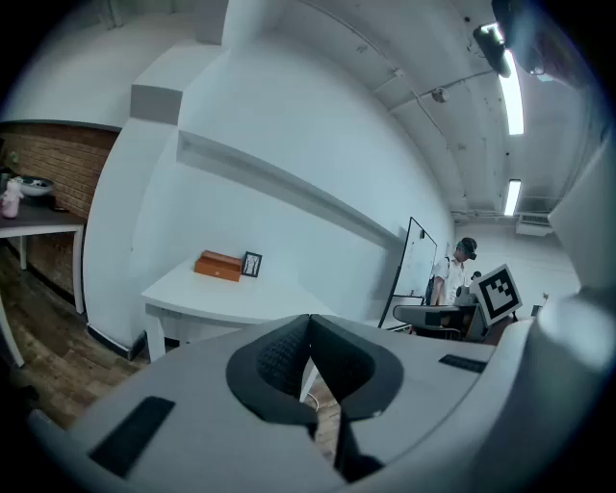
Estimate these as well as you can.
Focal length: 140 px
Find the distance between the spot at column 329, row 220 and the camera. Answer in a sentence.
From the viewpoint of this photo, the spot at column 329, row 220 is 146.9 cm away.
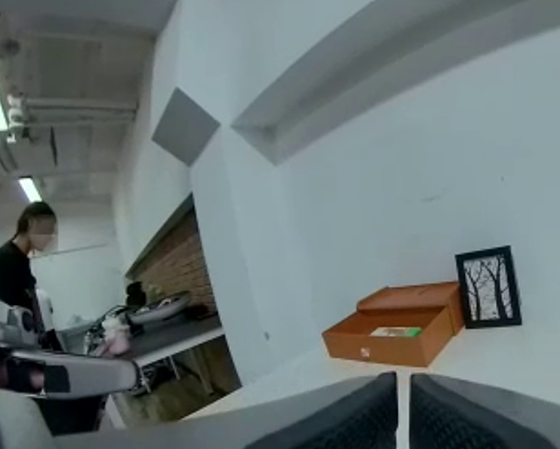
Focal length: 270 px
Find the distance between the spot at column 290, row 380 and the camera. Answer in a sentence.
From the viewpoint of this photo, the spot at column 290, row 380 is 55.1 cm away.
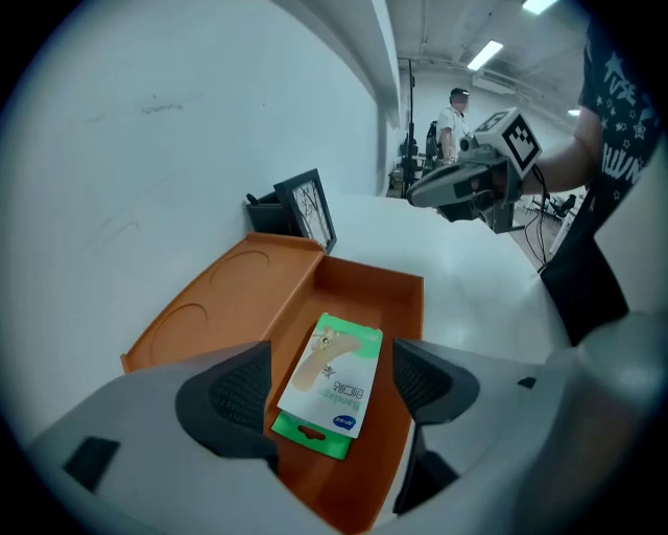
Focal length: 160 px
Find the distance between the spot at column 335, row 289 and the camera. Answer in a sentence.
From the viewpoint of this photo, the spot at column 335, row 289 is 24.1 cm away.
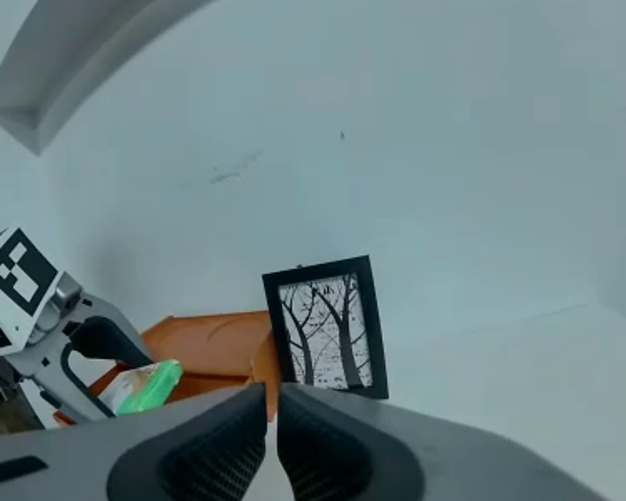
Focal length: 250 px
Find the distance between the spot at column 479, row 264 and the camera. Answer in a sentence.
From the viewpoint of this photo, the spot at column 479, row 264 is 32.9 cm away.
